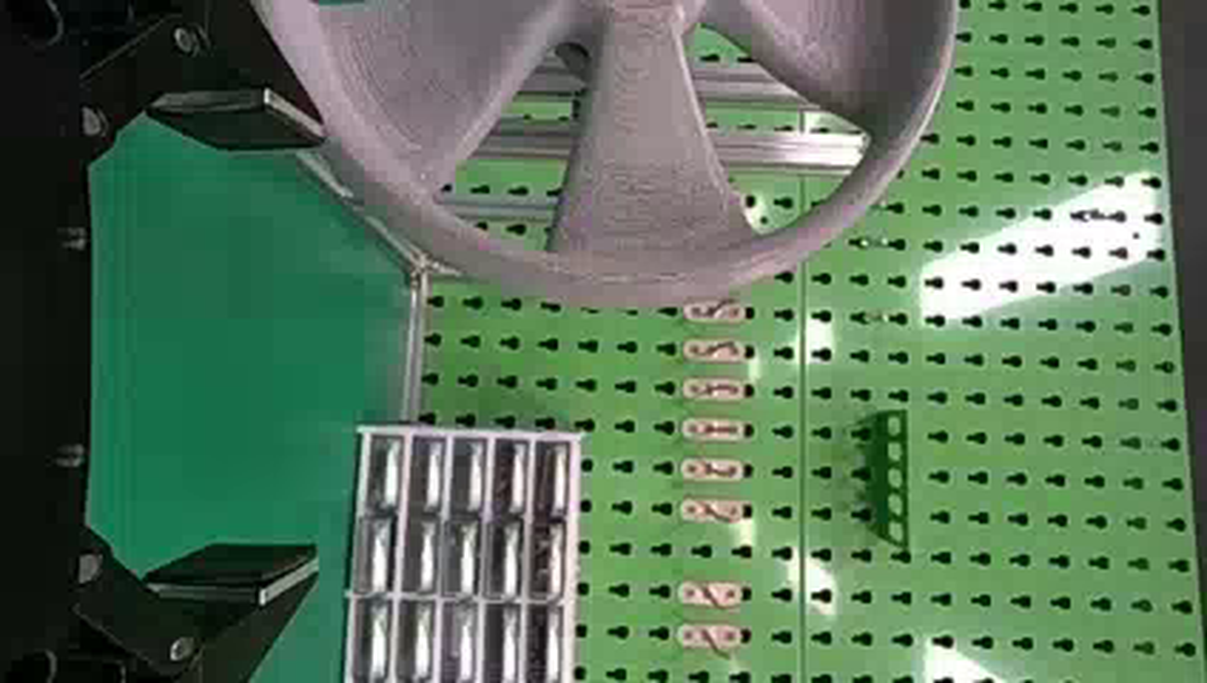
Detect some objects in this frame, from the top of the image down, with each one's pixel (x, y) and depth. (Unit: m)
- gray plastic wheel: [402, 89]; 0.249 m
- green perforated board: [946, 445]; 0.774 m

